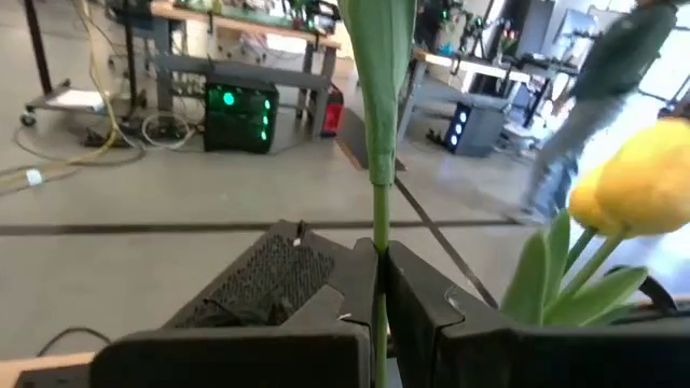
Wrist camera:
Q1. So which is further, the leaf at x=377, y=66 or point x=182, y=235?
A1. Of the leaf at x=377, y=66 and point x=182, y=235, the one sitting further away is point x=182, y=235.

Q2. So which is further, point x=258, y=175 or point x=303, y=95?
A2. Of point x=258, y=175 and point x=303, y=95, the one sitting further away is point x=303, y=95.

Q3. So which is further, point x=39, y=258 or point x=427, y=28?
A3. Of point x=39, y=258 and point x=427, y=28, the one sitting further away is point x=427, y=28.

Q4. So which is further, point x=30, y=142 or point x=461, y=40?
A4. Of point x=30, y=142 and point x=461, y=40, the one sitting further away is point x=461, y=40.

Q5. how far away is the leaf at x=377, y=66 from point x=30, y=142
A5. The distance of point x=30, y=142 from the leaf at x=377, y=66 is about 2.68 m.

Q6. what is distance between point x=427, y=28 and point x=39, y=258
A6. The segment joining point x=427, y=28 and point x=39, y=258 has a length of 3.09 m.

